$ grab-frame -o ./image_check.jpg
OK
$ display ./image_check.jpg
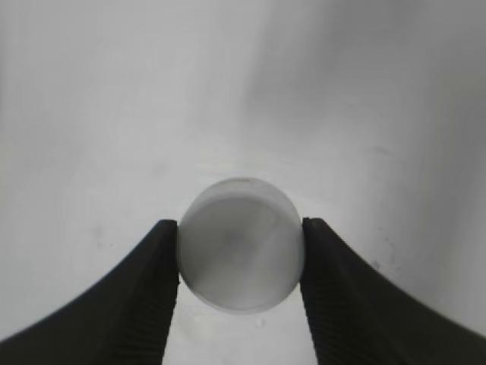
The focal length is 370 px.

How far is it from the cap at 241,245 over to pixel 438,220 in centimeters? Approximately 12.7 cm.
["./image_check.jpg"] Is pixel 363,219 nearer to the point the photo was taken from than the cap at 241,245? No.
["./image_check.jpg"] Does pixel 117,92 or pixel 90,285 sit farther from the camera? Pixel 90,285.
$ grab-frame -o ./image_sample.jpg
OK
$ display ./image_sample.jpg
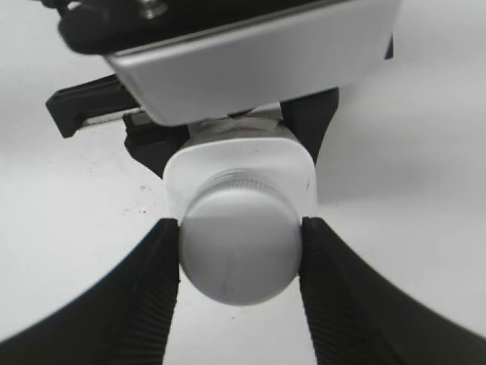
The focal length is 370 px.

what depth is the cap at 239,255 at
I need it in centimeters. Approximately 10.8 cm.
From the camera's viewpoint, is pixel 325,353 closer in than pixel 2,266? Yes.
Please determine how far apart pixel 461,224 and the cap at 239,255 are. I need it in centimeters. Approximately 19.4 cm.
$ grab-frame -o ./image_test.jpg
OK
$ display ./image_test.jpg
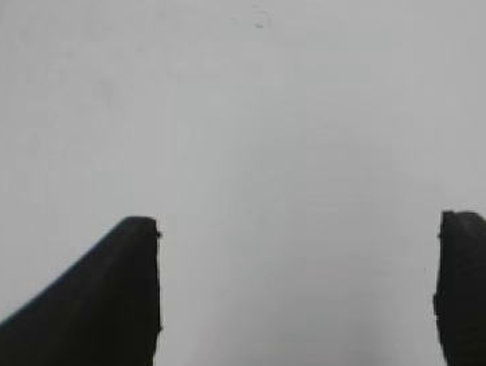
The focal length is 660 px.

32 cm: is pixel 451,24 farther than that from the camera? Yes.
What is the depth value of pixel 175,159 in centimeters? Approximately 40.6 cm.
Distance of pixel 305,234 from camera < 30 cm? No.
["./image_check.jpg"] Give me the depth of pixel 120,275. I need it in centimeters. Approximately 8.5 cm.
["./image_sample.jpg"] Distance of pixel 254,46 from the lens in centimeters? Approximately 8.6 cm.
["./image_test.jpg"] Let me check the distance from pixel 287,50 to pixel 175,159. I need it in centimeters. Approximately 11.7 cm.
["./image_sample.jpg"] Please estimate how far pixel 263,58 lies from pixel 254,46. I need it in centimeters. Approximately 0.4 cm.
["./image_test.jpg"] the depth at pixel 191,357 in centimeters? Approximately 34.7 cm.
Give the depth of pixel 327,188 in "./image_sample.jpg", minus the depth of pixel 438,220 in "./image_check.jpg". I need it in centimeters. 5.2 cm.
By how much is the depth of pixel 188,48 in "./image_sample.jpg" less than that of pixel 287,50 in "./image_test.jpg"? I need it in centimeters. 37.2 cm.
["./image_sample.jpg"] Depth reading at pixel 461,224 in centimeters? Approximately 24.1 cm.
